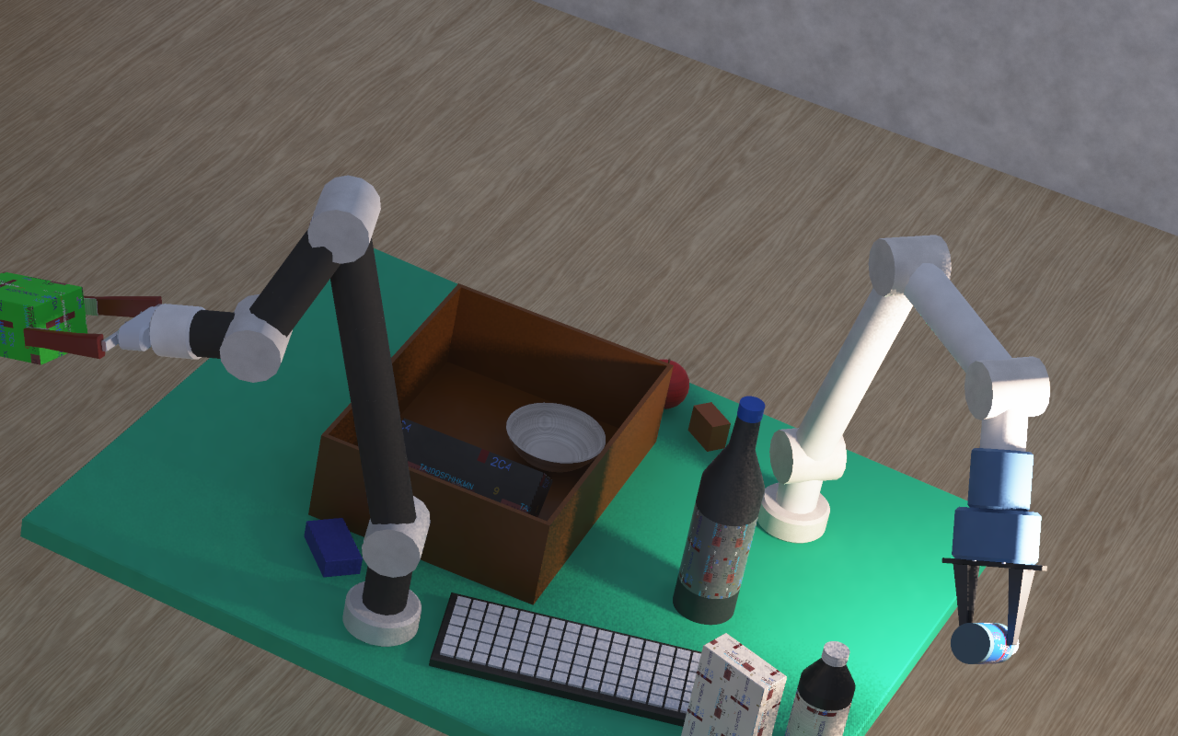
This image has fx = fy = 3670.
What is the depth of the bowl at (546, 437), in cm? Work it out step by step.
Real span ≈ 12.0 cm
Edge pixels: (509, 437), (605, 437)
Span in pixels = 605 - 509 = 96 px
Distance from the camera = focal length × real span / span in pixels = 3670 × 12.0 / 96 = 458.8 cm
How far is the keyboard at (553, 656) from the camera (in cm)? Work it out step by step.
Real span ≈ 30.1 cm
Edge pixels: (440, 629), (691, 689)
Span in pixels = √((691 - 440)² + (689 - 629)²) = 258 px
Distance from the camera = focal length × real span / span in pixels = 3670 × 30.1 / 258 = 428.2 cm
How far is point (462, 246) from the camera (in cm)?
671.1
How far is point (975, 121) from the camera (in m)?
7.24
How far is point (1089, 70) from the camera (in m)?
7.09
